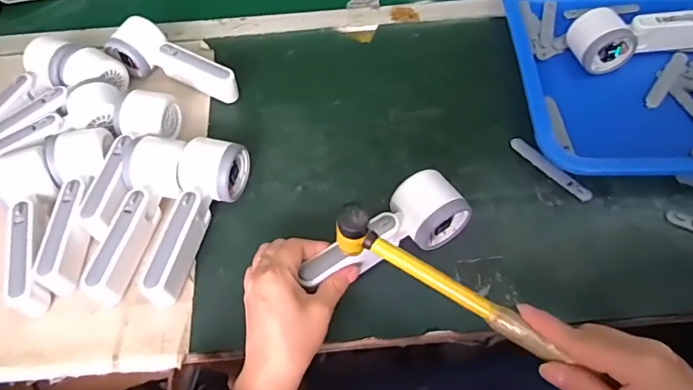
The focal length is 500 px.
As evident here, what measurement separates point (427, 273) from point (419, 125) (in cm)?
22.3

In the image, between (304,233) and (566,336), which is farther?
(304,233)

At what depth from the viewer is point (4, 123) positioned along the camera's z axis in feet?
1.722

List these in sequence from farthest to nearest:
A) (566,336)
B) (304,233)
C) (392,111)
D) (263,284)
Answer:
(392,111)
(304,233)
(263,284)
(566,336)

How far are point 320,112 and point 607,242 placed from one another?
320mm

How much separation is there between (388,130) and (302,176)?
0.355ft

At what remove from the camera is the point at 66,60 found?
1.788 feet

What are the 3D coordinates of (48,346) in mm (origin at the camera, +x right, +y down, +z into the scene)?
(-266, 134, 439)

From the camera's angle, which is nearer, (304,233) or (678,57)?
(304,233)

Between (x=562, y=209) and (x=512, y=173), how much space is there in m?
0.060

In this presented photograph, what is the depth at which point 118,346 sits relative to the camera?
0.433 m

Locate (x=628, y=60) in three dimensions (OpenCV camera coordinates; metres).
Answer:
(0.330, -0.160, 0.598)

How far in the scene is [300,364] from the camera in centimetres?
38.3

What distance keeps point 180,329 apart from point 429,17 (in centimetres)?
50.2

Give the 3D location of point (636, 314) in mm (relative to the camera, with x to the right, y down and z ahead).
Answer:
(253, 104, 457)

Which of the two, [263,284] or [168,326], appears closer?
[263,284]

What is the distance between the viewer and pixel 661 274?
1.547 ft

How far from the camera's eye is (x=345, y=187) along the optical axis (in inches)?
20.52

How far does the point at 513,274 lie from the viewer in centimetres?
47.1

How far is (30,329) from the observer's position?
1.445ft

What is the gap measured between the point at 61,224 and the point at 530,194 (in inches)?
17.86

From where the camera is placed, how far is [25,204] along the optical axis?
1.491ft

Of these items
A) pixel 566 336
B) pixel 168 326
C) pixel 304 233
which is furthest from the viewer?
pixel 304 233
